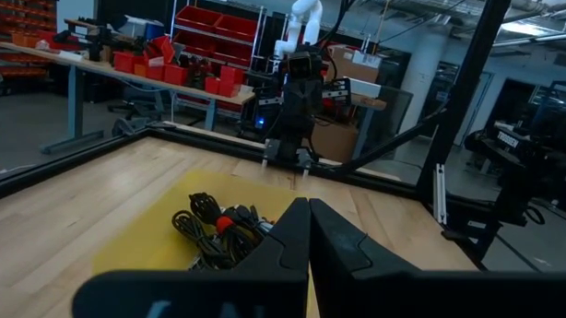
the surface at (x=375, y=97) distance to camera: 231 centimetres
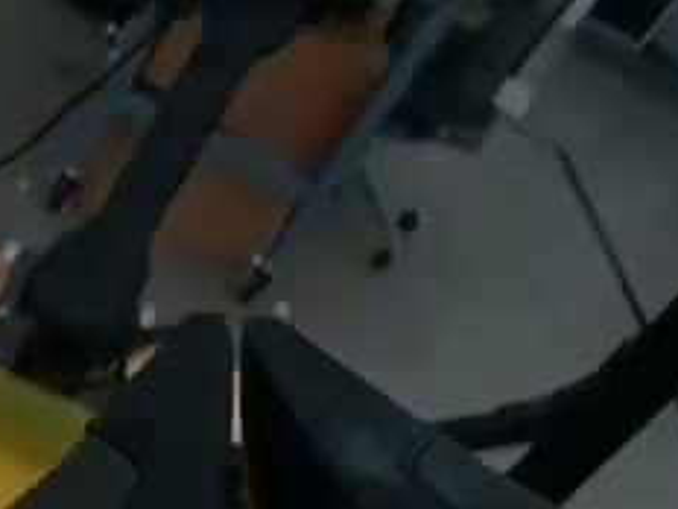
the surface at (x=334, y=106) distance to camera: 234 centimetres
